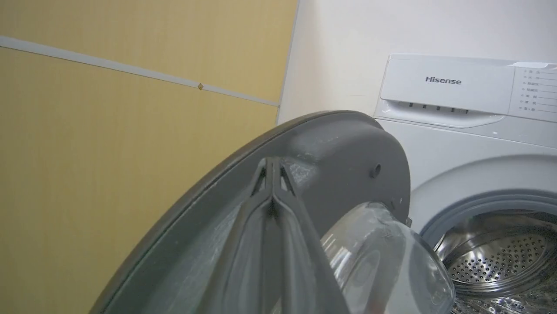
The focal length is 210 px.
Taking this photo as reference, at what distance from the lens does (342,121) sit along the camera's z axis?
0.557 ft

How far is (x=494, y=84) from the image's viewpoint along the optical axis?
1.084ft

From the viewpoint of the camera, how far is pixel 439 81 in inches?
14.45

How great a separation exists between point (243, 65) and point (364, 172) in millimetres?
705

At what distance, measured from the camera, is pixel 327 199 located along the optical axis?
15.3 cm

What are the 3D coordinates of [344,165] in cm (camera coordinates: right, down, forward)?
(5.1, 1.0, 15.7)

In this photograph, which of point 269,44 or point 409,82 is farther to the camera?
point 269,44

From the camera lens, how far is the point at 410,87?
0.390 metres

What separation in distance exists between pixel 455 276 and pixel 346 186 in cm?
79.5

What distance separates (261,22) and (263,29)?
29 mm

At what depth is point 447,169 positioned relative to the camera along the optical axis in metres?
0.368

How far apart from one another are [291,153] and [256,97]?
0.782 metres

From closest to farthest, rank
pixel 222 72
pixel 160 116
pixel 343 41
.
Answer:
1. pixel 160 116
2. pixel 222 72
3. pixel 343 41

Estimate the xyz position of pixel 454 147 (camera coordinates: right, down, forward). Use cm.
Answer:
(31.4, -0.7, 36.0)

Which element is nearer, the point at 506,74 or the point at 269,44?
the point at 506,74

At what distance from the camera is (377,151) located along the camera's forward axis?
0.639 feet

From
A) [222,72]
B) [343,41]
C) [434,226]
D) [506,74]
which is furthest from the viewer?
[343,41]

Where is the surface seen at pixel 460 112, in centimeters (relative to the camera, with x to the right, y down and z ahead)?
(32.3, -6.8, 35.8)

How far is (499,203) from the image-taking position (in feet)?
1.126

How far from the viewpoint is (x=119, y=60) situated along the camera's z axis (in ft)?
1.485

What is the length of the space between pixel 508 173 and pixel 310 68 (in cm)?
77.7

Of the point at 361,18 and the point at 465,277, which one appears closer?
the point at 465,277

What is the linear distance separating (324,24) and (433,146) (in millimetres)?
758
